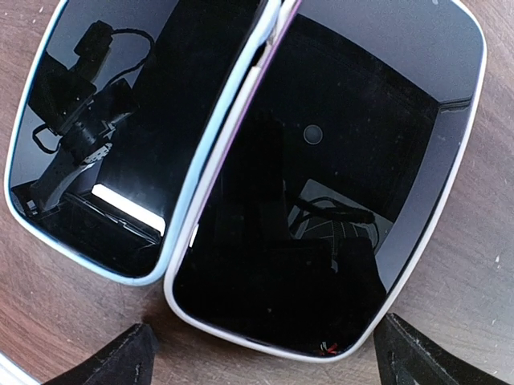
[request] Would a gripper starting at the right edge of the image have more or less risk of hitting the white rim case located at 337,177 than one at the left edge?
[reply] more
[request] Of the left or right border of the picture, which does the white rim case located at 337,177 sit nearer to?
[reply] right
